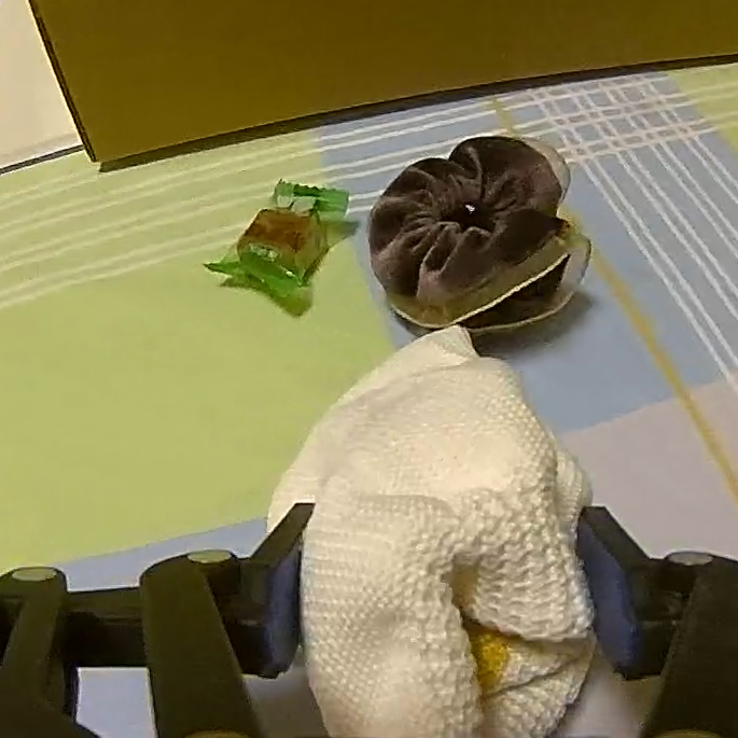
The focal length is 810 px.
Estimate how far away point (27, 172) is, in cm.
27.8
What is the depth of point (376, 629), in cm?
11.9
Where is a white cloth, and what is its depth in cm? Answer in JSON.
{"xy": [448, 618], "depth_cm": 12.2}
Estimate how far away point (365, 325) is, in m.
0.236
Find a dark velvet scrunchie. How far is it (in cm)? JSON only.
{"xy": [460, 219], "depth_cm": 22.3}
